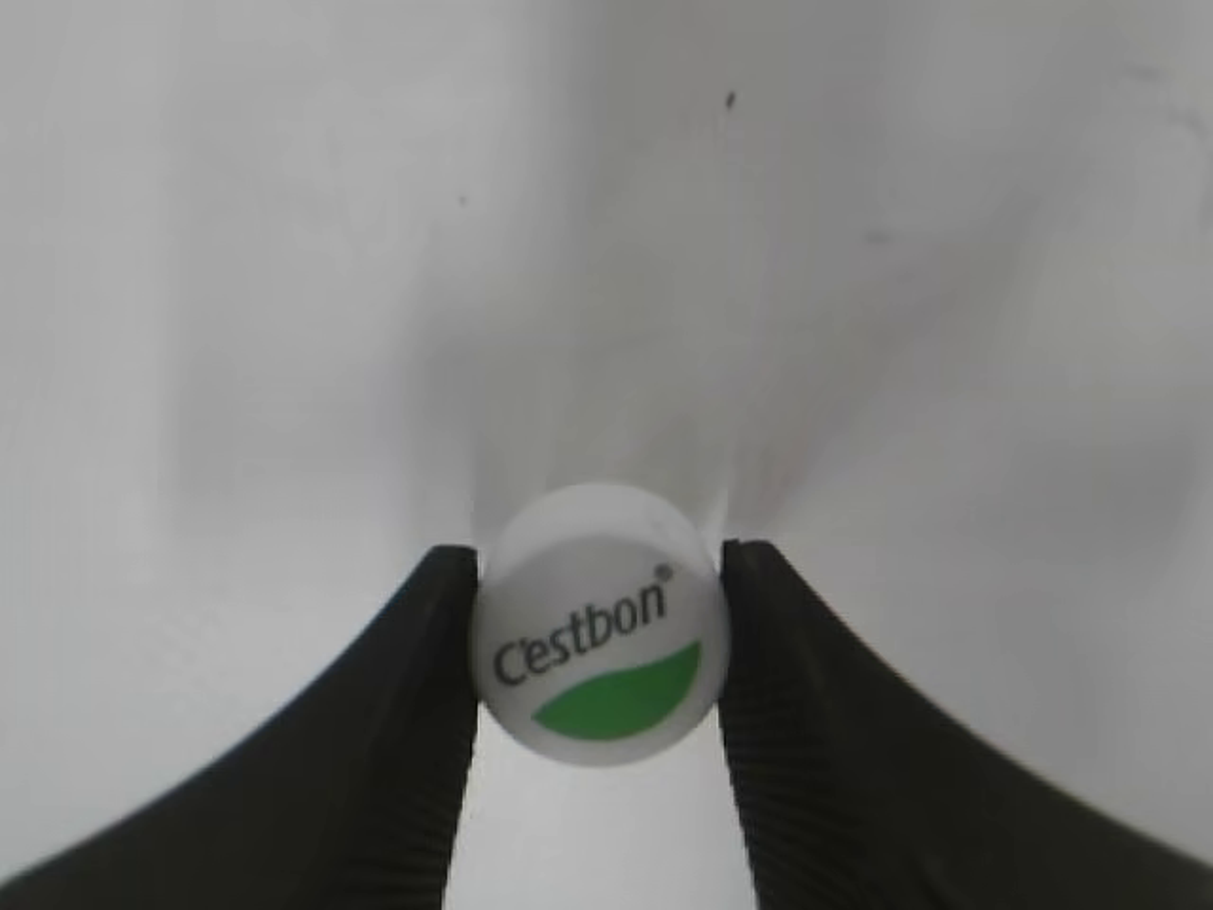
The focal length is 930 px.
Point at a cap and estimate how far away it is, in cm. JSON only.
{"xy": [601, 647], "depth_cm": 10.5}
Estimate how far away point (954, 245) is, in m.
0.120
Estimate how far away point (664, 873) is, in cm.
14.6
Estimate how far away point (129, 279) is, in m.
0.122
